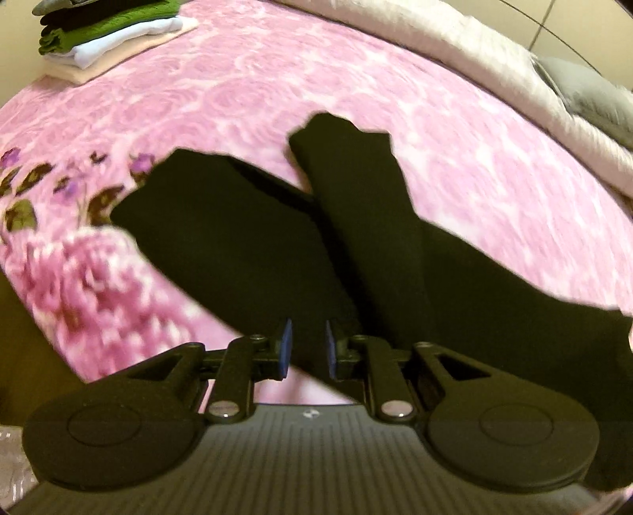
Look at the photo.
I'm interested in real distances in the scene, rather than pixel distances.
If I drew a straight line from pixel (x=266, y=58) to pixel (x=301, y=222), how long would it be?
~367 millimetres

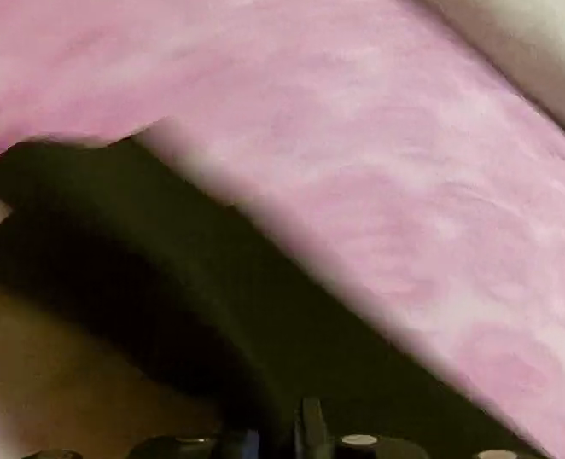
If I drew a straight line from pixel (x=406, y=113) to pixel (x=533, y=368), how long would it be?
~227 millimetres

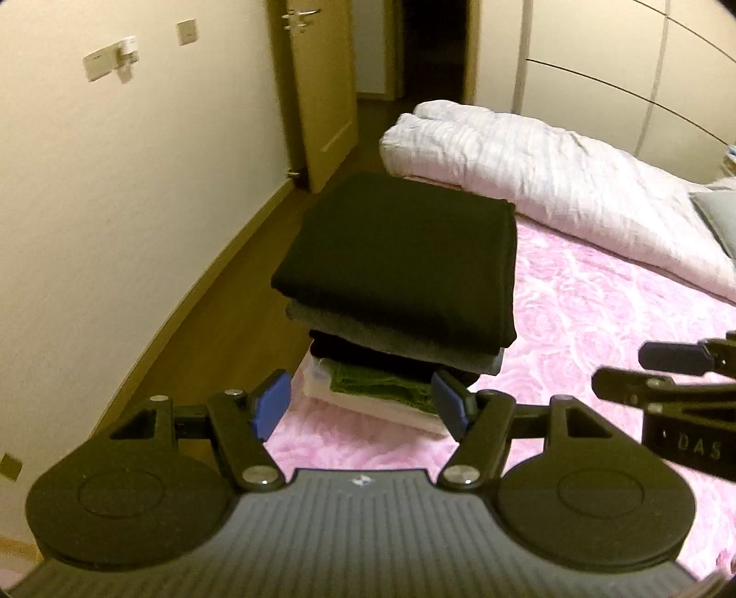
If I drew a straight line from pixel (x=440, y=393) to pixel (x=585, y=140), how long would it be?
~1286 millimetres

